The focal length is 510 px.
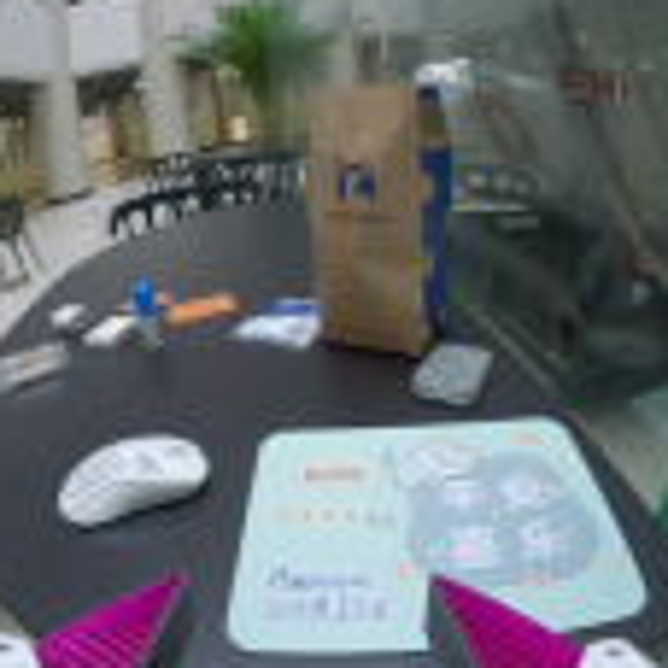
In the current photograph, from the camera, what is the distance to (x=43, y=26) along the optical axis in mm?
5722

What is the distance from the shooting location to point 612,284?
1.538 metres

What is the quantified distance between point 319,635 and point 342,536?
0.271 ft

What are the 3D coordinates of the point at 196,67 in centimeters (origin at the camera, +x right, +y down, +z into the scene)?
(-189.0, -390.1, 647.9)

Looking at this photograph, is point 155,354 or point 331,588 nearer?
point 331,588

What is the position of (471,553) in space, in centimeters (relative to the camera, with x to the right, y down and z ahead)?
(9.2, 14.1, 30.6)

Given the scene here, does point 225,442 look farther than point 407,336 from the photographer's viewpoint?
No

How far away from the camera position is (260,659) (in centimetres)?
24.3

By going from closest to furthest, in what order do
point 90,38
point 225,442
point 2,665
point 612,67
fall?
point 2,665, point 225,442, point 612,67, point 90,38

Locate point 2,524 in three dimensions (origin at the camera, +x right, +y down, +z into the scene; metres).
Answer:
(-0.277, 0.152, 0.342)

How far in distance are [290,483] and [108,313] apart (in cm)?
53.4

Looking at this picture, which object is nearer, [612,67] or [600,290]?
[612,67]

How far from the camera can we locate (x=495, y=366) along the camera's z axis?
0.538 metres

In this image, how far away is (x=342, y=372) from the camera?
54.7 centimetres

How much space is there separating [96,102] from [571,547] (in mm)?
8463

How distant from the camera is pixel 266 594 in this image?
287mm

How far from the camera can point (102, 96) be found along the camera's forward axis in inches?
268.11

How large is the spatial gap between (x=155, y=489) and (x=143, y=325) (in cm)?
31.7

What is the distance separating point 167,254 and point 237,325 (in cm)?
49.3

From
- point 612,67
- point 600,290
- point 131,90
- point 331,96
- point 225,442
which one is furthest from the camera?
point 131,90

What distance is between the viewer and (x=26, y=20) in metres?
5.253

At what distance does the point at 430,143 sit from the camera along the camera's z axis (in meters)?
0.482

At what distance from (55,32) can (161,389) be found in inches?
312.04
